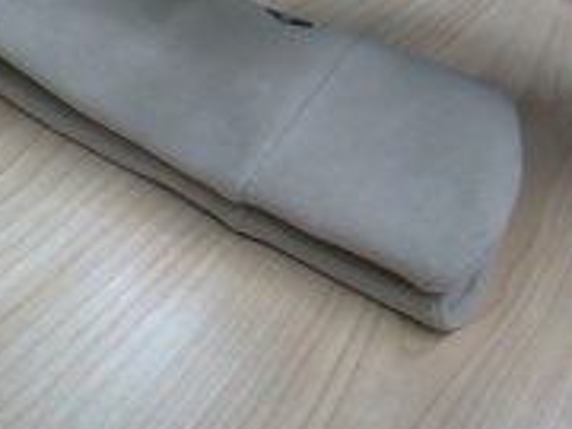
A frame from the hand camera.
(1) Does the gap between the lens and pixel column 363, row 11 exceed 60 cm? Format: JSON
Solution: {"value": false}
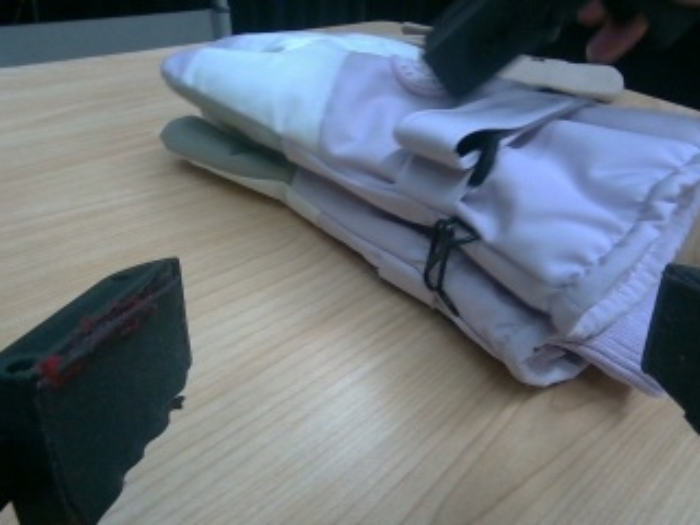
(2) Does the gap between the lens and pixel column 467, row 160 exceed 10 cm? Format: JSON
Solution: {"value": true}
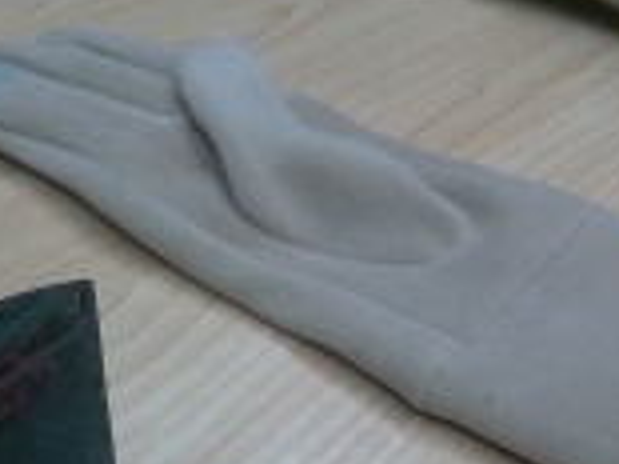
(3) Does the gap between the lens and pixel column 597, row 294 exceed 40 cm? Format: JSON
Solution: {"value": false}
